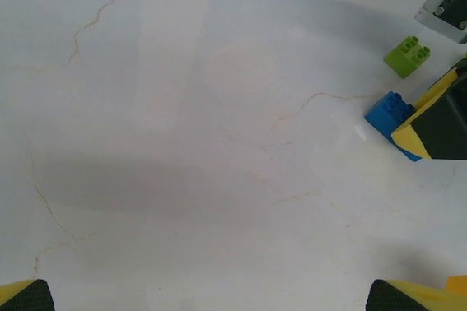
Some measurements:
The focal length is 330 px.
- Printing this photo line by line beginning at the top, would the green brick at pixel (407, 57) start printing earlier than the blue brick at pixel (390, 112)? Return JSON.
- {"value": "yes"}
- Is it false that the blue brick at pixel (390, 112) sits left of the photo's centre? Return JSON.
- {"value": "yes"}
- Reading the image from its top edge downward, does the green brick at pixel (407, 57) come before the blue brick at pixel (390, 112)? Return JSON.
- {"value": "yes"}
